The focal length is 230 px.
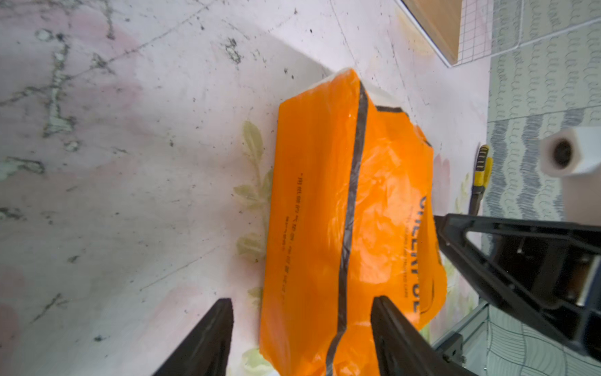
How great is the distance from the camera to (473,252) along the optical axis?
153 mm

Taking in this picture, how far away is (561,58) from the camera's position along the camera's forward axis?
0.467m

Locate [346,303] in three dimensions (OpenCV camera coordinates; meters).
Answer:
(0.021, 0.050, 0.108)

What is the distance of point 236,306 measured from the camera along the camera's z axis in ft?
0.479

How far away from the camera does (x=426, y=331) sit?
0.324 metres

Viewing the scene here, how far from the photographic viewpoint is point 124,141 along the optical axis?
10.7 centimetres

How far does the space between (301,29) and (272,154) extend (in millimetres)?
92

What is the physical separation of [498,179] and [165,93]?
2.237ft

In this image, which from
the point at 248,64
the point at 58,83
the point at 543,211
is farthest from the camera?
the point at 543,211

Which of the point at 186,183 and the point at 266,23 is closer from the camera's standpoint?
the point at 186,183

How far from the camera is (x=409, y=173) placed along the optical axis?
11.3cm

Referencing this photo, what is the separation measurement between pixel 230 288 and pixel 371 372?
8.9cm

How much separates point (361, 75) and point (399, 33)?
9.3cm

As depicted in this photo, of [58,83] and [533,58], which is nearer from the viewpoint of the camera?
[58,83]

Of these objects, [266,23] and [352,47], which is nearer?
[266,23]

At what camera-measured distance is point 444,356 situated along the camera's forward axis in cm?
34.0

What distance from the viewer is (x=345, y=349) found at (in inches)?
4.43

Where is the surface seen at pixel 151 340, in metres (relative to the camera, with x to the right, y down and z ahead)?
(-0.075, 0.072, 0.118)

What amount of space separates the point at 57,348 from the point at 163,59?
129 millimetres

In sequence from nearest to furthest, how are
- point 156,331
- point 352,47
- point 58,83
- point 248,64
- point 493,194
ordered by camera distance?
point 58,83
point 156,331
point 248,64
point 352,47
point 493,194

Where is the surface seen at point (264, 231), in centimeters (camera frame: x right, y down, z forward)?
(-2.4, 2.7, 15.6)

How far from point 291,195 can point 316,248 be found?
0.035 metres

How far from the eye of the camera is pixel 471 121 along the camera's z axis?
42.6 centimetres
